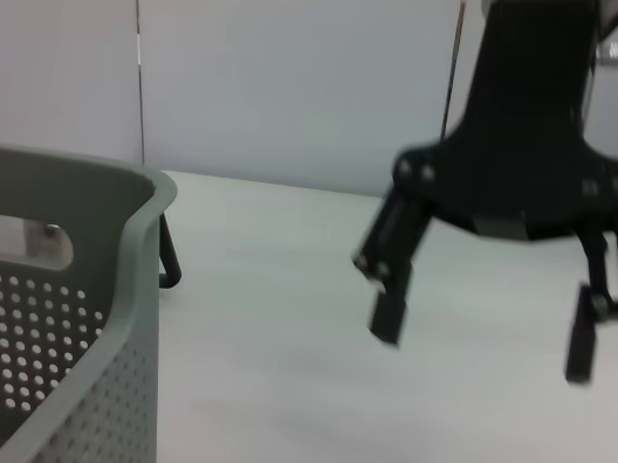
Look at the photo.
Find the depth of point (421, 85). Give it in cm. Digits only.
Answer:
85.1
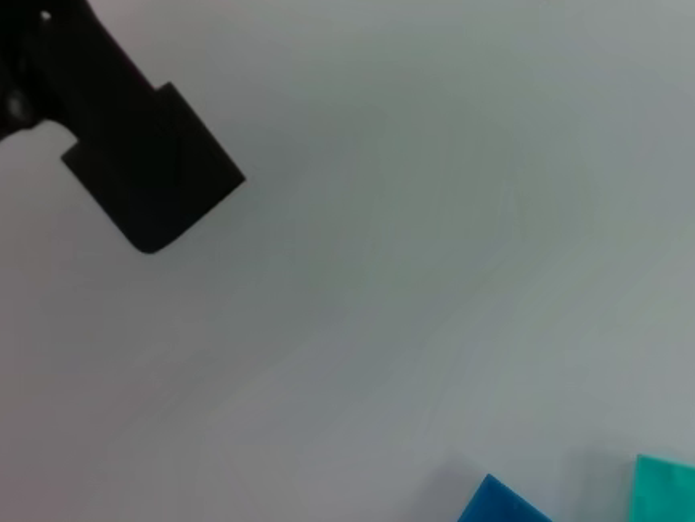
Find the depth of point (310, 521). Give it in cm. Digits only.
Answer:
22.3
